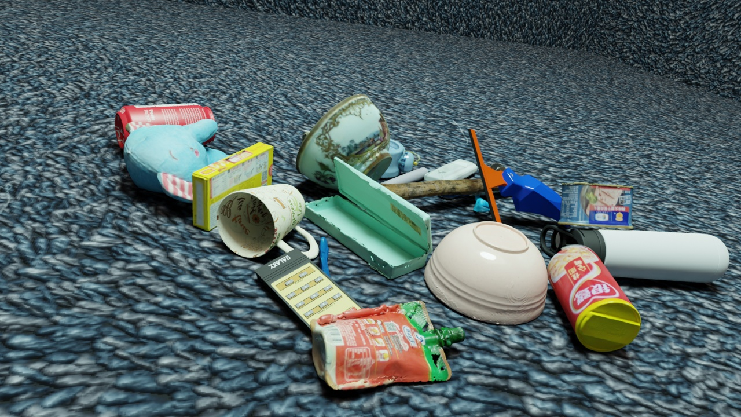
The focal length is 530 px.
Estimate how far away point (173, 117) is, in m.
0.825
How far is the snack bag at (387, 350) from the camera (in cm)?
50.6
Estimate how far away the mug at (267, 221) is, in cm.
65.8
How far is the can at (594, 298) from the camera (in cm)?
61.3
